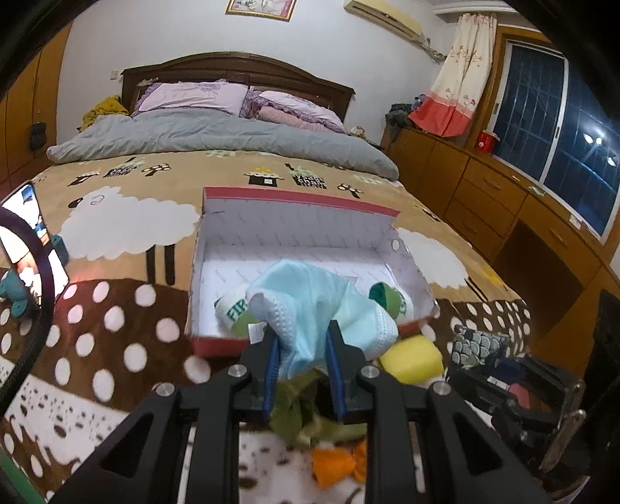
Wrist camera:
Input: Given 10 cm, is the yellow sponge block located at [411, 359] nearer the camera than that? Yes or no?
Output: no
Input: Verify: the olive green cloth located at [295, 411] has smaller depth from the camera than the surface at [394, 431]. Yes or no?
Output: no
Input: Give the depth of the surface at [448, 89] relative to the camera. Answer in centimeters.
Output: Close to 134.3 cm.
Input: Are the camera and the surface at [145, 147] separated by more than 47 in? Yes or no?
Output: no
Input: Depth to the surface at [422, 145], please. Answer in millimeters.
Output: Somewhere near 1586 mm.
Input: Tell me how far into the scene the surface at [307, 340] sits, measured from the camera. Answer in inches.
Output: That's 4.1 in.
